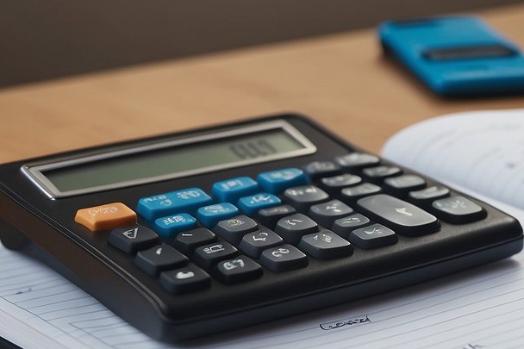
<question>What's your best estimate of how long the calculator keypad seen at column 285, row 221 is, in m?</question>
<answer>about 0.115m</answer>
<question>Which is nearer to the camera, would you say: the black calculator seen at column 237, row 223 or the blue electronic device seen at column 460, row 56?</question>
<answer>the black calculator</answer>
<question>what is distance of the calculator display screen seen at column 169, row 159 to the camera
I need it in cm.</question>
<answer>about 54.4cm</answer>
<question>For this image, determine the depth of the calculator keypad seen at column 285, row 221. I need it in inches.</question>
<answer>about 19.6in</answer>
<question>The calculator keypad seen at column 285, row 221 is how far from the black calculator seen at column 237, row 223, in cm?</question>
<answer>about 1.5cm</answer>
